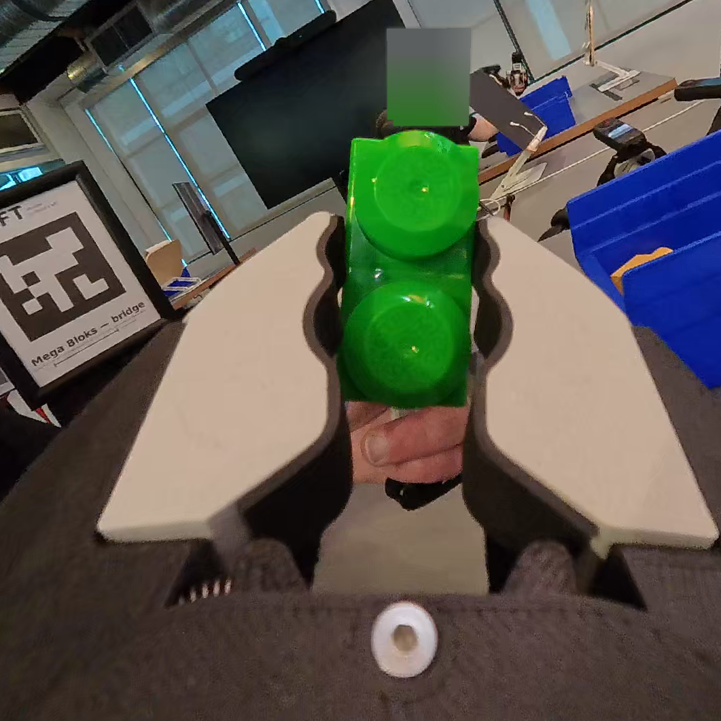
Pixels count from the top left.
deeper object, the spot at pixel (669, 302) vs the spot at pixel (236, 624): the spot at pixel (669, 302)
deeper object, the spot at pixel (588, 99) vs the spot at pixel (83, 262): the spot at pixel (588, 99)
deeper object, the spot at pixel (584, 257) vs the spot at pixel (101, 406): the spot at pixel (584, 257)
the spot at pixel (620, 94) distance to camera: 1.841 m
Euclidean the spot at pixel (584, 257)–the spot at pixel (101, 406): 0.485 m
